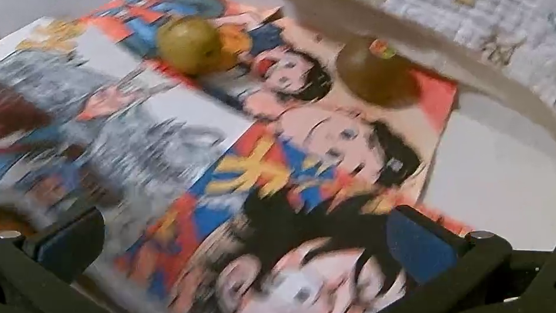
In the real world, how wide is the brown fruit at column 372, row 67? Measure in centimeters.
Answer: 5.2 cm
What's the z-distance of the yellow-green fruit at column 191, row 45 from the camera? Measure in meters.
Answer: 0.361 m
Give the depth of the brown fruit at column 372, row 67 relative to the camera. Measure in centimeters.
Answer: 37.3 cm
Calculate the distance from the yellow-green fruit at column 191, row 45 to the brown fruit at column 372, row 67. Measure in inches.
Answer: 6.2 in
